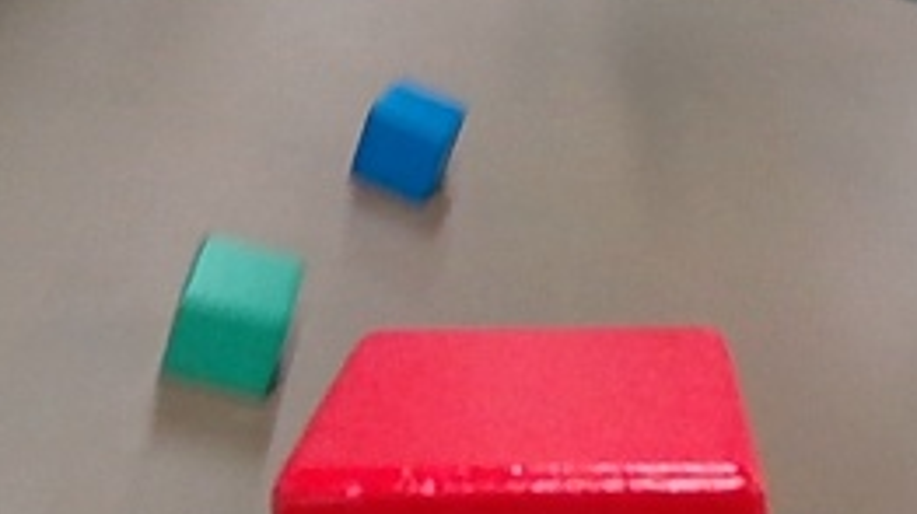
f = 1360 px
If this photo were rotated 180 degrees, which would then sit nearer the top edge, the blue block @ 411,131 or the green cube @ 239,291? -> the green cube
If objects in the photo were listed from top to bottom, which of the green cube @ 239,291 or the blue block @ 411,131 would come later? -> the green cube
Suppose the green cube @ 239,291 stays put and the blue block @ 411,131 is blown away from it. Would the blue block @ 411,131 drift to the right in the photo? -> yes
